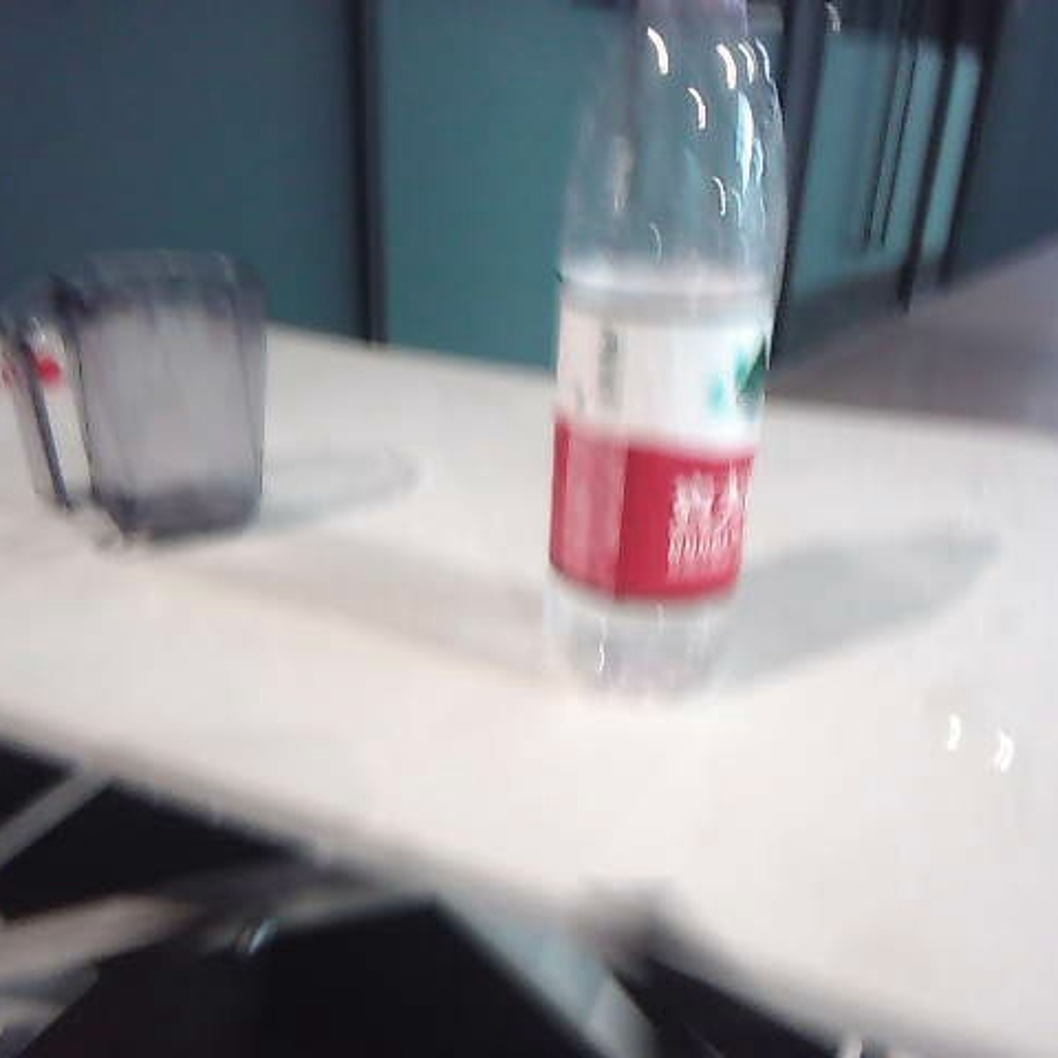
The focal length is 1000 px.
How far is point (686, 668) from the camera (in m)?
0.328
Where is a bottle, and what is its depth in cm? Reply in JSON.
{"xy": [675, 197], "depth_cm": 27.0}
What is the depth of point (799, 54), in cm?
341.4
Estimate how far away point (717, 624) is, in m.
0.324
